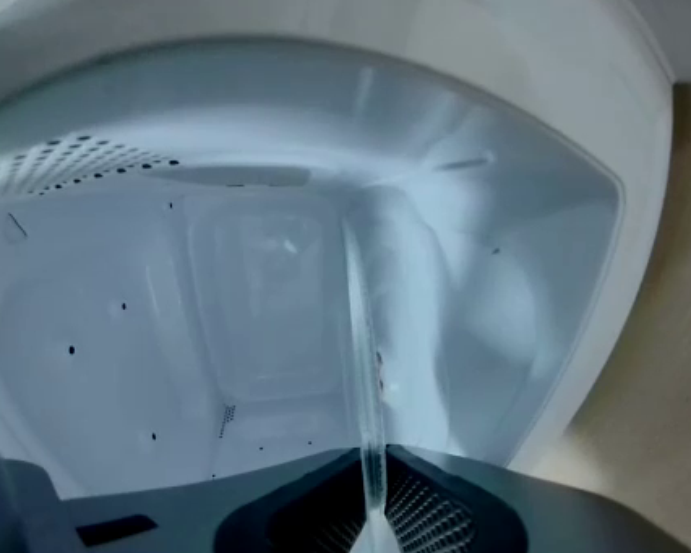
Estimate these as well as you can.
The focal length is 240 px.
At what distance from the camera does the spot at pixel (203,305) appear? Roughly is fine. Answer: Roughly 27 cm.
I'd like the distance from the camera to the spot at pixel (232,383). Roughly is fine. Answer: Depth: 30 cm.
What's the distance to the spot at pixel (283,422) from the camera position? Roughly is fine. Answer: Roughly 29 cm.
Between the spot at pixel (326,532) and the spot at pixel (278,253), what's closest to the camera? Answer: The spot at pixel (326,532), it seems.
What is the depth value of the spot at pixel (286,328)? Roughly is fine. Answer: I'd say 30 cm.
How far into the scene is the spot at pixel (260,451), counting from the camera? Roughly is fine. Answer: Around 25 cm.
